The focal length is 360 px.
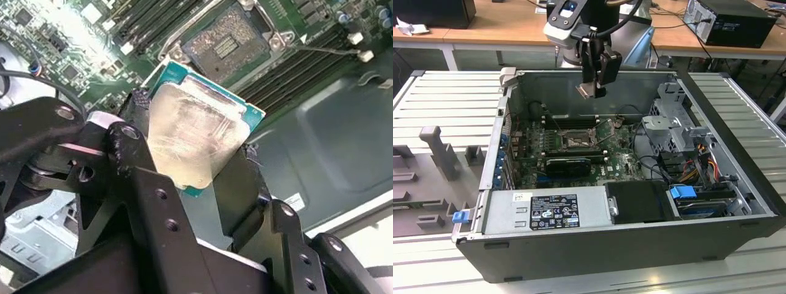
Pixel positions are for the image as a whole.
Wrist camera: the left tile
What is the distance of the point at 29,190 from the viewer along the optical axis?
9.5 cm

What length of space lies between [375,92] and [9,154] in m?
0.30

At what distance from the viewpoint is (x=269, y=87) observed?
1.102 ft

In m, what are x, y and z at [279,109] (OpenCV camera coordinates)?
(0.077, -0.035, 0.349)

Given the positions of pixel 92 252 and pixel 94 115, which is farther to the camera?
pixel 94 115

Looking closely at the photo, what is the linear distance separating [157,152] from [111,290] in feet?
0.29

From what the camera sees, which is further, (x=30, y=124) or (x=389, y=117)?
(x=389, y=117)

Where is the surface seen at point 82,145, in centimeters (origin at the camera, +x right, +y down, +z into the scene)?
(-3.4, 0.0, 10.4)

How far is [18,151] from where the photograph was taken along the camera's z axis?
0.259 ft

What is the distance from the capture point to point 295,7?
30.1 cm

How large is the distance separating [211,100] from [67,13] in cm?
21.1

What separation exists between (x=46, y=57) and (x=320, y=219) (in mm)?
260

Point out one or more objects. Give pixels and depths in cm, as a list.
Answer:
- cpu (196, 135): 14.6 cm

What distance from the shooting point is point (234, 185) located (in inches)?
5.66

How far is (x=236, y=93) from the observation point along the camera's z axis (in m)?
0.34

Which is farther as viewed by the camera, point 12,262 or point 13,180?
point 12,262

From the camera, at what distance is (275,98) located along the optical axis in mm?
343

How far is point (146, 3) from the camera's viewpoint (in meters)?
0.29
